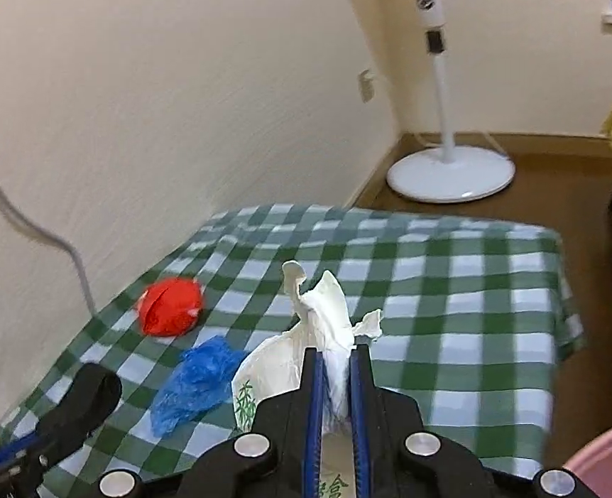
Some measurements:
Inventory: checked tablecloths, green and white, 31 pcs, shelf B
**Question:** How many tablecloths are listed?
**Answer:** 31 pcs

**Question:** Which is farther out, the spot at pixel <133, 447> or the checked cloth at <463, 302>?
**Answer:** the checked cloth at <463, 302>

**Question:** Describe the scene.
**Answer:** A black gripper holds a crumpled white bag with green characters over a surface covered in a green and white checked cloth. A crumpled blue plastic item and a crumpled red item lie to the left. Behind them are a pale wall, a brown floor and a white stand with a round base.

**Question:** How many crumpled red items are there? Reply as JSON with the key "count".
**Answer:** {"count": 1}

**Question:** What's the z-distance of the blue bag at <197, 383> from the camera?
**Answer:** 0.347 metres

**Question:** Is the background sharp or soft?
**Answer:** Slightly soft

